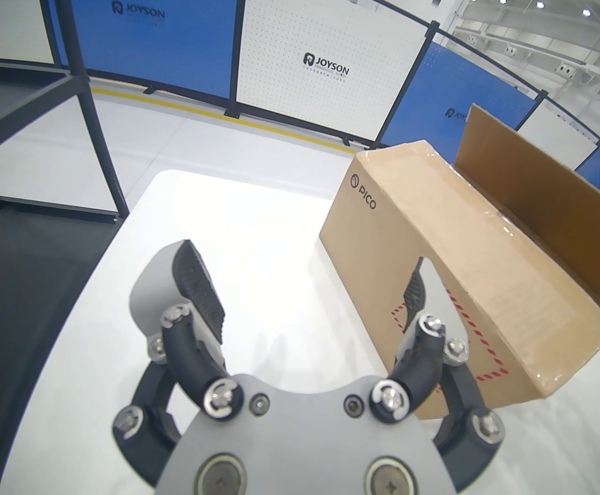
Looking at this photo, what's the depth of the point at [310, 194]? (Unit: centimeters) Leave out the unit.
164.1

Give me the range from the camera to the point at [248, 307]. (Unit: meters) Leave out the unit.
0.294

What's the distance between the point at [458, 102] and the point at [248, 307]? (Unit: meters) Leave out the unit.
2.824

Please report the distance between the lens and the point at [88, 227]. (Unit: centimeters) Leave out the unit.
53.9

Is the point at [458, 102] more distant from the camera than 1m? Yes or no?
yes

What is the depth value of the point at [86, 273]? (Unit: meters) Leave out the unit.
0.458

